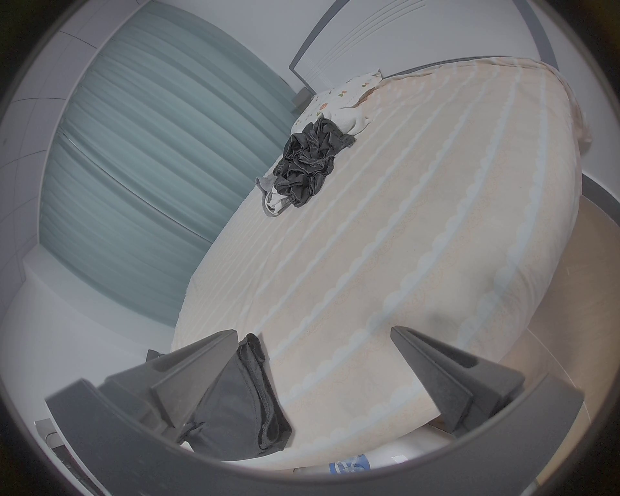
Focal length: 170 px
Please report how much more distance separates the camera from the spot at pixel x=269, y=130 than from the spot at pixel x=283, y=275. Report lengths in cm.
99.1
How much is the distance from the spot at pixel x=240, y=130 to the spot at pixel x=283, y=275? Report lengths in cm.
153.6
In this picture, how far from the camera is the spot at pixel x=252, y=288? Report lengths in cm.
40.3
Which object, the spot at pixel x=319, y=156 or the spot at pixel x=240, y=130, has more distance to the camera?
spot at pixel x=240, y=130
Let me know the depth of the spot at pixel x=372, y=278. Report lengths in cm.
20.1
